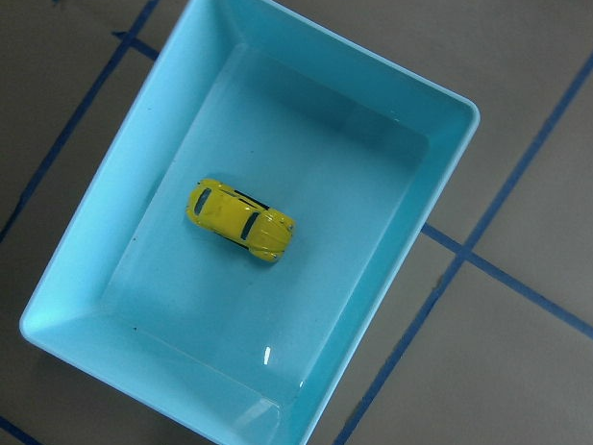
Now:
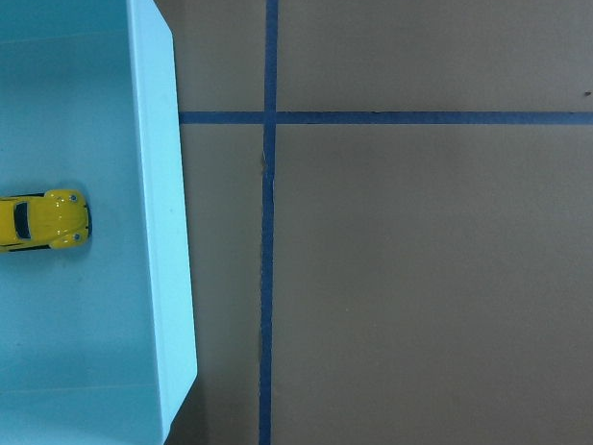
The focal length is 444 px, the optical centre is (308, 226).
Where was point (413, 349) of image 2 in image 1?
[460, 427]
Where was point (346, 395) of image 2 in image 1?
[390, 441]
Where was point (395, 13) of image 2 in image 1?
[559, 153]
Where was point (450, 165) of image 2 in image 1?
[552, 293]
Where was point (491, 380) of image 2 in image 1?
out of view
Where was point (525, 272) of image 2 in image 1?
[576, 403]
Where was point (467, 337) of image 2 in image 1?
[508, 436]
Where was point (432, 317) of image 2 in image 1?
[486, 408]
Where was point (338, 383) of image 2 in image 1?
[387, 429]
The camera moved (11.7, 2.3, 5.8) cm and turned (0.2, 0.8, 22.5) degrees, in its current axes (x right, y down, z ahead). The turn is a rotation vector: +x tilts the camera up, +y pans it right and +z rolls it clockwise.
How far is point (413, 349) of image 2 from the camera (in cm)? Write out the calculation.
In image 1: (460, 427)
Lens distortion: small
With the camera's turn undone = (460, 427) rotated by (-0.2, -0.8, -22.5) degrees = (519, 356)
Disparity in x = 519 − 413 = 106 px
Pixels from centre = 519 − 308 = 211 px
Depth = (focal length × move right − pixels from centre × move ahead) ÷ disparity = (444 × 11.7 − 211 × 5.8) ÷ 106 = (5194.8 − 1223.8) ÷ 106 = 3971 ÷ 106 = 37.5 cm
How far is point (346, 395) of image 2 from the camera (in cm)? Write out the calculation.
In image 1: (390, 441)
Lens distortion: small
With the camera's turn undone = (390, 441) rotated by (-0.2, -0.8, -22.5) degrees = (460, 396)
Disparity in x = 460 − 346 = 114 px
Pixels from centre = 460 − 308 = 152 px
Depth = (focal length × move right − pixels from centre × move ahead) ÷ disparity = (444 × 11.7 − 152 × 5.8) ÷ 114 = (5194.8 − 881.6) ÷ 114 = 4313.2 ÷ 114 = 37.8 cm
